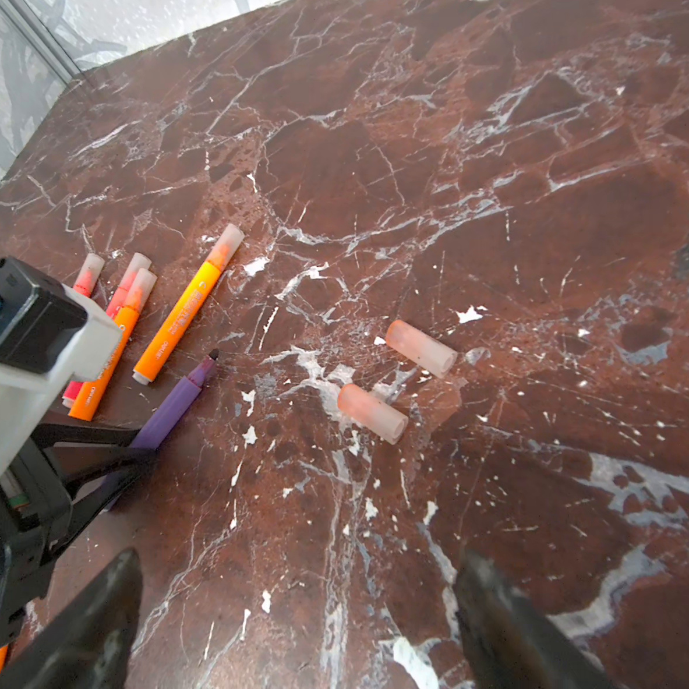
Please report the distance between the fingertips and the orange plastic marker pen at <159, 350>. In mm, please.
221 mm
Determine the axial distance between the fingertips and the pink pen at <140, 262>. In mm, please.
281 mm
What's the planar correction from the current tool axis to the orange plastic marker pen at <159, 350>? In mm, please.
95 mm left, then 47 mm down
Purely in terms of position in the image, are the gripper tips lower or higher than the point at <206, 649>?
higher
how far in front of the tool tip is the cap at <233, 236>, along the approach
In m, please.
0.253 m
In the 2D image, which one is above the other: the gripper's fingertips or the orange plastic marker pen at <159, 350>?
the orange plastic marker pen at <159, 350>
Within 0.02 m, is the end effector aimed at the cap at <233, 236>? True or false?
false
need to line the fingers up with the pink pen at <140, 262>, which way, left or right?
left
